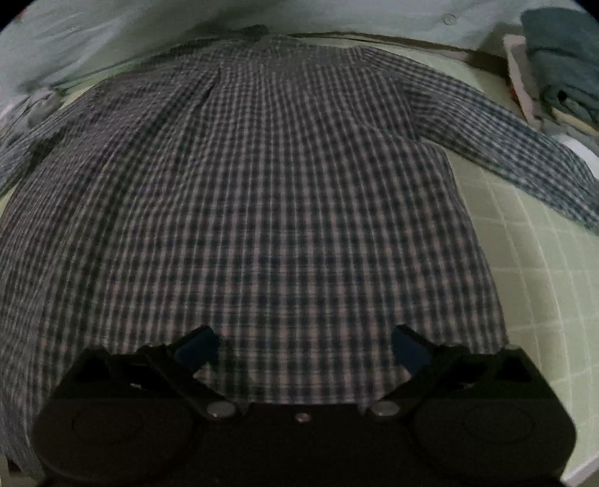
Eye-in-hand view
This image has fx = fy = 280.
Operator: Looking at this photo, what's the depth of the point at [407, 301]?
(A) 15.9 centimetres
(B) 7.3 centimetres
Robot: (A)
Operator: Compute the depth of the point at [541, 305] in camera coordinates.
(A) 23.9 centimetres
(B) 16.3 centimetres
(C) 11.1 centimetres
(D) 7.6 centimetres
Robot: (B)
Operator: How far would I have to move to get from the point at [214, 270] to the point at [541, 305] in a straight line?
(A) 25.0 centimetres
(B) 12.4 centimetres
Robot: (A)
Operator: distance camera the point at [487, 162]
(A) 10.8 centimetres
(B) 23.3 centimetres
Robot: (B)
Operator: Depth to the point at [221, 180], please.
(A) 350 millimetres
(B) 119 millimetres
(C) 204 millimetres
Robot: (C)
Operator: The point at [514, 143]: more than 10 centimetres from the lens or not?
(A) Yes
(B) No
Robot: (A)
